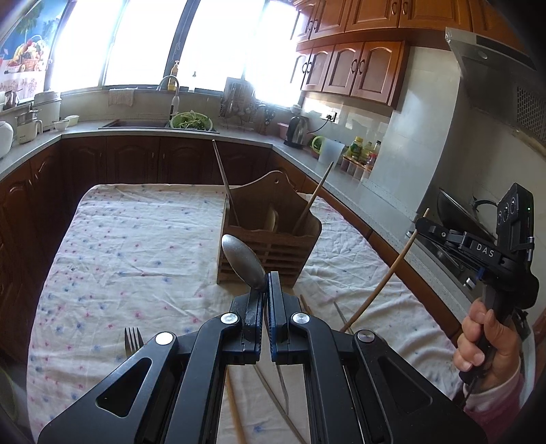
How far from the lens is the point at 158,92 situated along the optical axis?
1283 mm

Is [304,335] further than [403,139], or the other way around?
[403,139]

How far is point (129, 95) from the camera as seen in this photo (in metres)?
1.187

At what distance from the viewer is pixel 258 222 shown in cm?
35.3

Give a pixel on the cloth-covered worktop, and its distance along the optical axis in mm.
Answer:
(137, 239), 369 mm

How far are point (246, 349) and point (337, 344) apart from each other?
0.111 ft

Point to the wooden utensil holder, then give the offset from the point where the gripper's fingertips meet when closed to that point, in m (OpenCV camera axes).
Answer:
(273, 246), offset (0.017, -0.002, 0.186)

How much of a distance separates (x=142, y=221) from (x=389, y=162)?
1.060 meters

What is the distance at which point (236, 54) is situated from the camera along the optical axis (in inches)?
57.24

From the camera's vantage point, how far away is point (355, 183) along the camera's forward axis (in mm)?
1013

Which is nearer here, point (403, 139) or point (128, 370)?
point (128, 370)

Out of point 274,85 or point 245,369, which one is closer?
point 245,369

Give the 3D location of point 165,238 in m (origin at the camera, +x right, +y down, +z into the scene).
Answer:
(-0.197, 0.030, 0.396)

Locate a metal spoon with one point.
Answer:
(243,260)

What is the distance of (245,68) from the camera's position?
5.037 ft

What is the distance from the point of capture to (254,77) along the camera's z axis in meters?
1.636

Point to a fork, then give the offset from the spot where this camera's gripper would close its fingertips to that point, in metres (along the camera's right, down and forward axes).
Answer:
(133, 340), offset (-0.166, 0.115, 0.073)

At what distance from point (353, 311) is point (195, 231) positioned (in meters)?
0.366

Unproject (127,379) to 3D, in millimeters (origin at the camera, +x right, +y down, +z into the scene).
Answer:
(-42, 48, 41)

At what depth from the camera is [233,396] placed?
189mm

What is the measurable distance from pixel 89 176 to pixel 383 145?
1.719m
